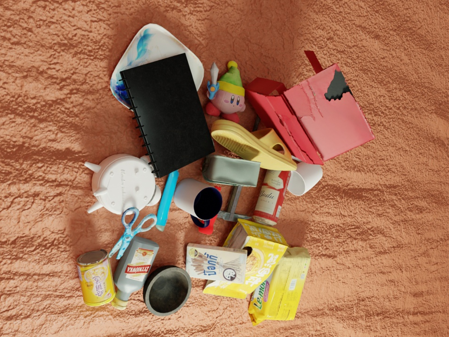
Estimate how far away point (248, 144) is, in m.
1.008
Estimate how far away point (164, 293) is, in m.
0.999
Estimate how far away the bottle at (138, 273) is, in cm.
97.4
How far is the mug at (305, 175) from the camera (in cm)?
121.8
